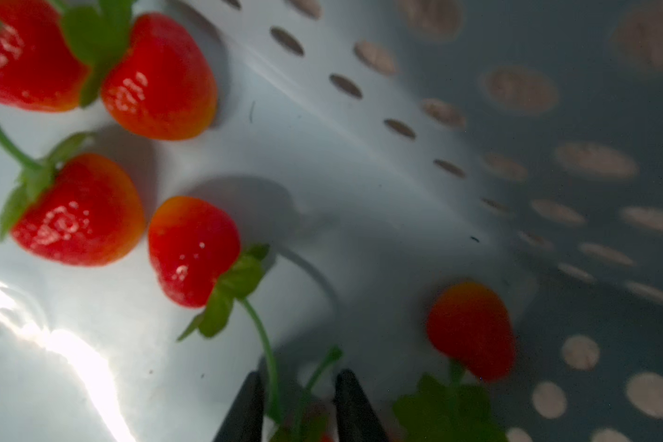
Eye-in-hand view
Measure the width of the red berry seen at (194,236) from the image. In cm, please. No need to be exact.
roughly 2 centimeters
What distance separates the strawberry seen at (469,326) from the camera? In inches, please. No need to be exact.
About 4 inches from the camera.
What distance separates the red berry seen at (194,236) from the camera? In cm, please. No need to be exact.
Estimated at 7 centimeters.
